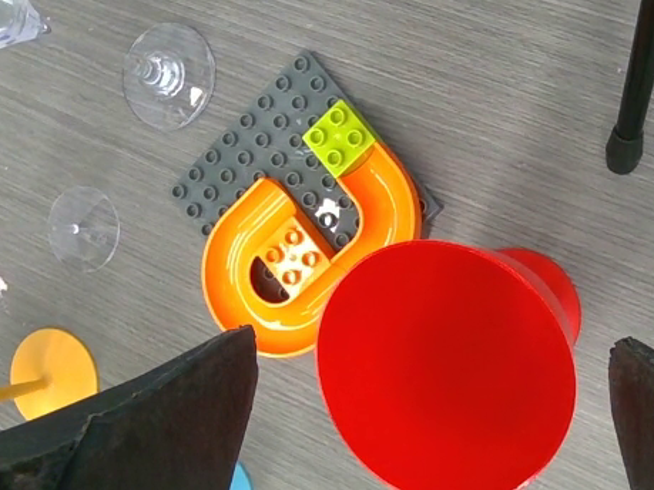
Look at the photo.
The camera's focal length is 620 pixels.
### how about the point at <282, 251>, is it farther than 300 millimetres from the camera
Yep.

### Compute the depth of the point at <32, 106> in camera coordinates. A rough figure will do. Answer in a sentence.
The z-distance from the camera to the point at <32, 106> is 477 millimetres.

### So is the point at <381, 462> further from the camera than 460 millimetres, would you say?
Nope.

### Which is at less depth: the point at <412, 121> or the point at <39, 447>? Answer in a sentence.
Weighing the point at <412, 121> against the point at <39, 447> for camera distance, the nearer is the point at <39, 447>.

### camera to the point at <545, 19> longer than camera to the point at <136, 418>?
Yep.

